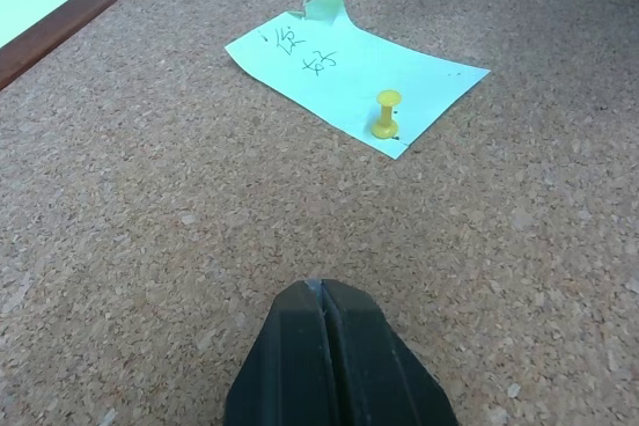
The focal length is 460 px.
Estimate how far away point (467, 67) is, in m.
0.153
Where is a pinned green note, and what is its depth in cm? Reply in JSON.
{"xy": [314, 56], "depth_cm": 16.2}
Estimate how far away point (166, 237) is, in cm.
11.8
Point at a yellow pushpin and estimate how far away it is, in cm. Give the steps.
Position in the image: (386, 127)
Edge pixels: (383, 138), (389, 89)
Apparent size = sqrt((389 - 383)^2 + (138 - 89)^2) = 49 px
True size ≈ 1.4 cm
Depth = focal length * true size / apparent size = 460 * 1.4 / 49 = 13.1 cm
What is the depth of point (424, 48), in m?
0.162
